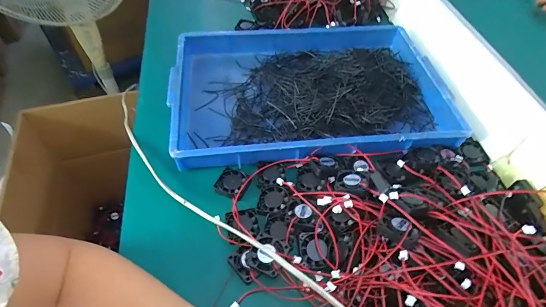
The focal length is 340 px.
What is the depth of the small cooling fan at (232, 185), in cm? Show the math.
Edge pixels: (219, 175), (246, 190)
Actual size ≈ 4.2 cm
Size in the image = √((246 - 219)² + (190 - 175)²) = 31 px
Distance from the camera = focal length × actual size / size in the image = 340 × 4.2 / 31 = 46.1 cm
